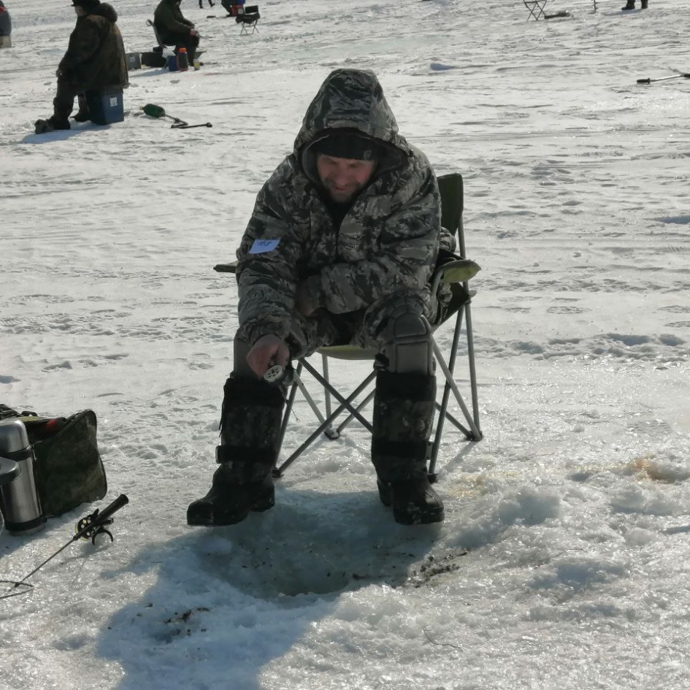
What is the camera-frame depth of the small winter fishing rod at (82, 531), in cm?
300.0
